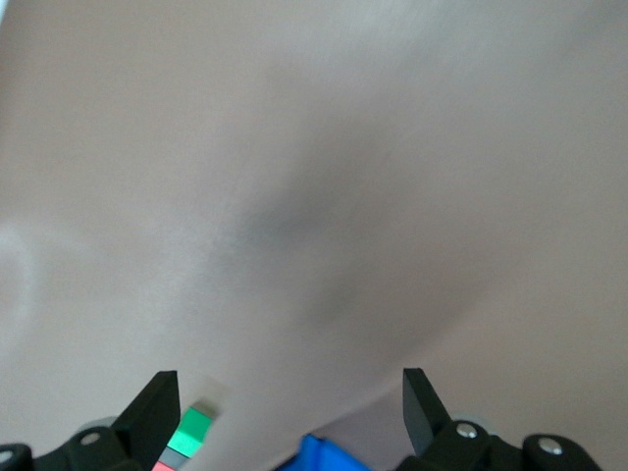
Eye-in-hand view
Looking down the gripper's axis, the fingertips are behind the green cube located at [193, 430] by 283 millimetres.
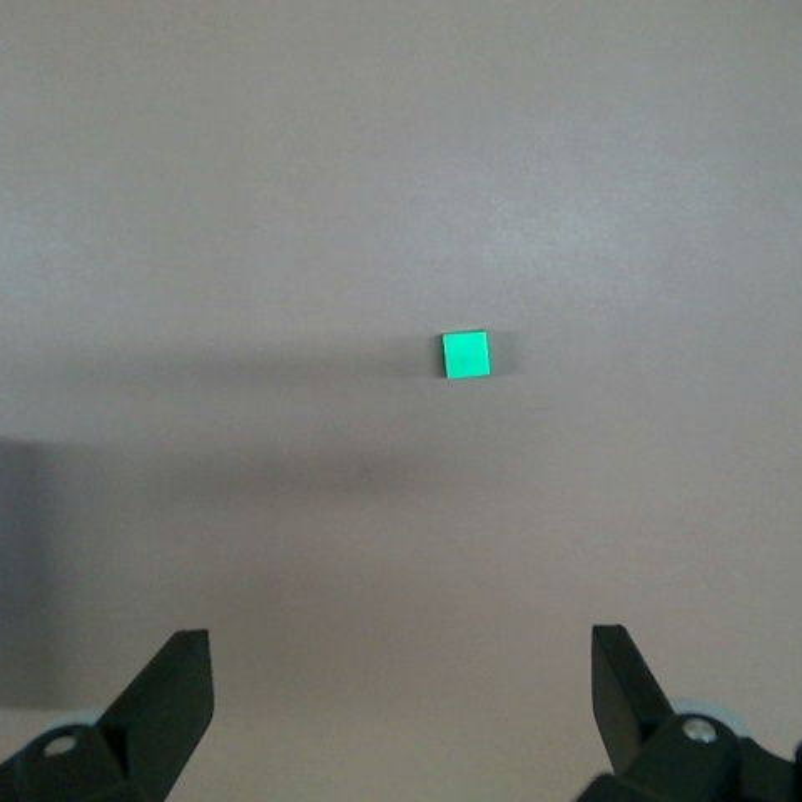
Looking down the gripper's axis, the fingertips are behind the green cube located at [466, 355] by 373 millimetres.
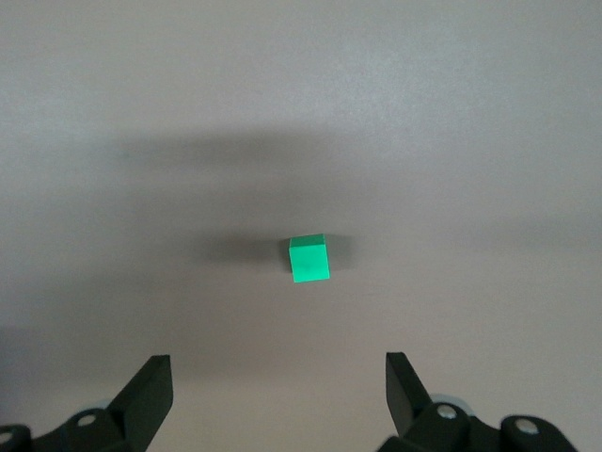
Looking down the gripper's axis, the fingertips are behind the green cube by 189 millimetres.
